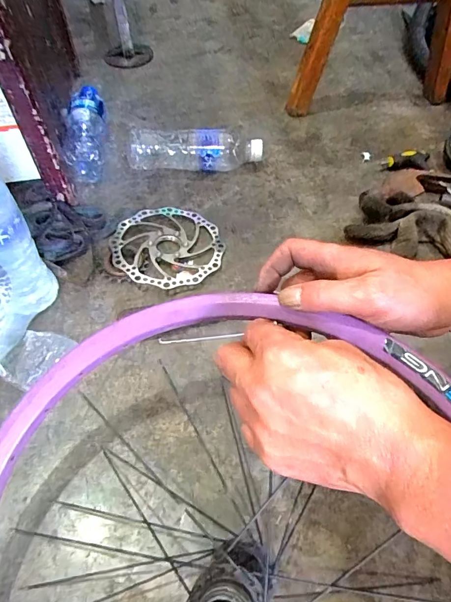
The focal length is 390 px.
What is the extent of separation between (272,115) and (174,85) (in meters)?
0.213

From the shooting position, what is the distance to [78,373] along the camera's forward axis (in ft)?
1.052

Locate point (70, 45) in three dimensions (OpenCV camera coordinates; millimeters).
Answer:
(-313, -515, 795)

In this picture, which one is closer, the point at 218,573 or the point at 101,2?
the point at 218,573

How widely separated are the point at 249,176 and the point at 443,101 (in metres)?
0.451

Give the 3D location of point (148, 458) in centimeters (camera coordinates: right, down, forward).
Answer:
(-7.7, 15.9, 39.7)

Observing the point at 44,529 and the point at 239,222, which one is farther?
the point at 239,222

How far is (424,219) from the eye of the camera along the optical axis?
548mm

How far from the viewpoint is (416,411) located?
20.4 centimetres

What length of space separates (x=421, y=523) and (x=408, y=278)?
0.146 metres

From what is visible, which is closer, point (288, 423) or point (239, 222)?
point (288, 423)

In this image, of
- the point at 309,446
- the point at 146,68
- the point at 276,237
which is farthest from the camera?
the point at 146,68

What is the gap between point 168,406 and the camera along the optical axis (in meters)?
0.426

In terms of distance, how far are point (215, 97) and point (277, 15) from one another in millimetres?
444

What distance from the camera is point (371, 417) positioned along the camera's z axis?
0.676ft

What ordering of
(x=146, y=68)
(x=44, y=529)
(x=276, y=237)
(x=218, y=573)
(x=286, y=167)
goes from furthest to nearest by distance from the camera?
(x=146, y=68) > (x=286, y=167) > (x=276, y=237) > (x=44, y=529) > (x=218, y=573)

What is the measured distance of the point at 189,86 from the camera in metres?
0.800

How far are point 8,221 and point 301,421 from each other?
339 mm

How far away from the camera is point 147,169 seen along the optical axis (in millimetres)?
645

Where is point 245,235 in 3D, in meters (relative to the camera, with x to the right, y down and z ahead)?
(0.030, -0.095, 0.573)

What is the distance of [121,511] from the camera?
368 mm

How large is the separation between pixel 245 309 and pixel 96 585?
10.54 inches

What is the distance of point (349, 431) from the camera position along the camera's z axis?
0.684 feet
